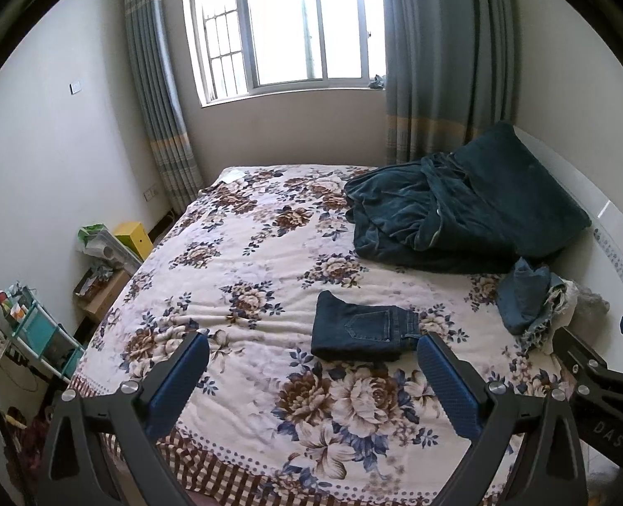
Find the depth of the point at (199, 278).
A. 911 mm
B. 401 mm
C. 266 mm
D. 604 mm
A
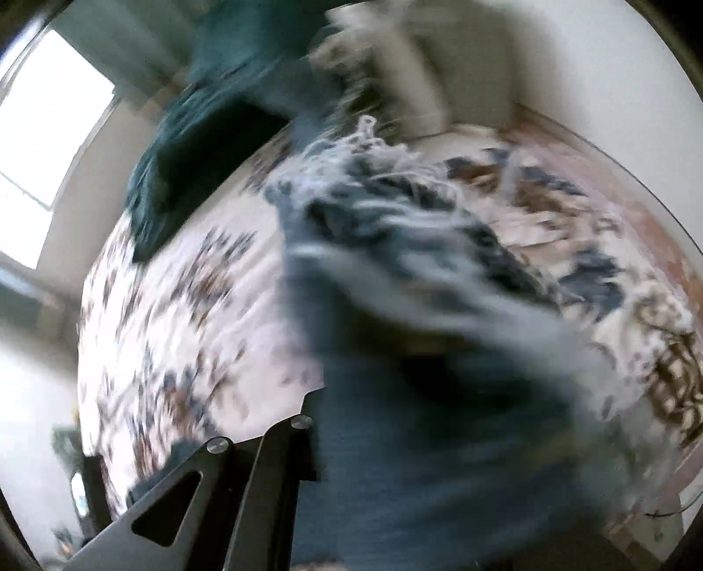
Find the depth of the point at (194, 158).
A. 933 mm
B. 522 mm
B
